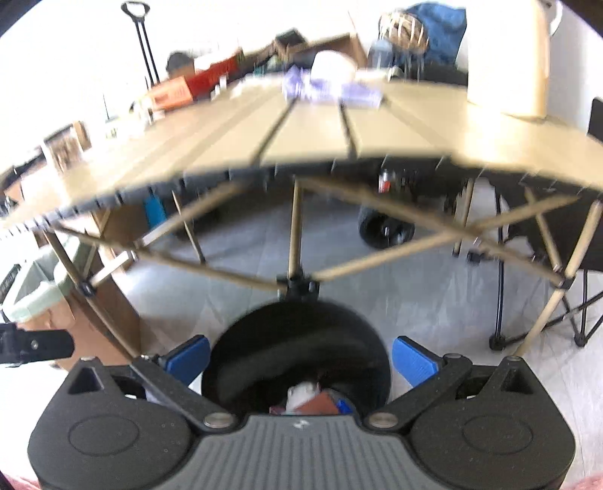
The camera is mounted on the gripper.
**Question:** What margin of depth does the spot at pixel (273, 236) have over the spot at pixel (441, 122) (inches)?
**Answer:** Roughly 29.9 in

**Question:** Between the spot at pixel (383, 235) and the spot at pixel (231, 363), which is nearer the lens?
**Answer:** The spot at pixel (231, 363)

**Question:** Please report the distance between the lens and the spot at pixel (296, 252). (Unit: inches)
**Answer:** Roughly 14.4 in

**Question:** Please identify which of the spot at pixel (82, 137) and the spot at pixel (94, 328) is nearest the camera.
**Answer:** The spot at pixel (94, 328)

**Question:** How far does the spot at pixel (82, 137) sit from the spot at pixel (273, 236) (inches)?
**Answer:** Roughly 52.0 in

